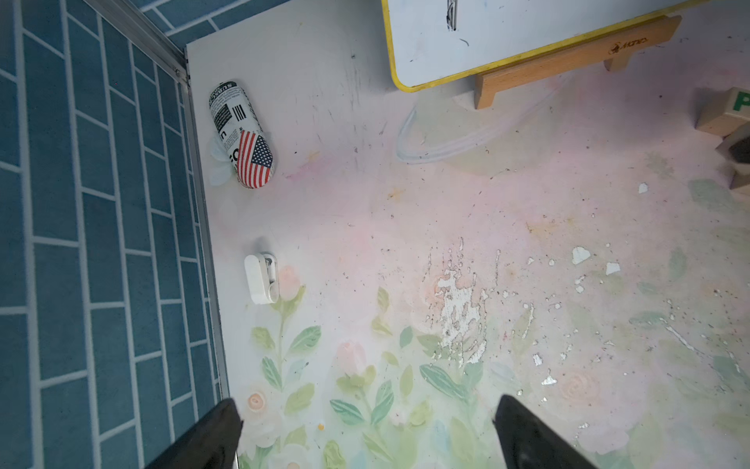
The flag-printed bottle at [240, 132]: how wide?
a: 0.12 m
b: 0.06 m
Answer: b
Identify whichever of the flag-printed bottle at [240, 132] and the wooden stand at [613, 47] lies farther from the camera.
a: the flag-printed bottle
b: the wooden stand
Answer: a
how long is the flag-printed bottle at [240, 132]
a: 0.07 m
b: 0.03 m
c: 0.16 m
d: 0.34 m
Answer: c
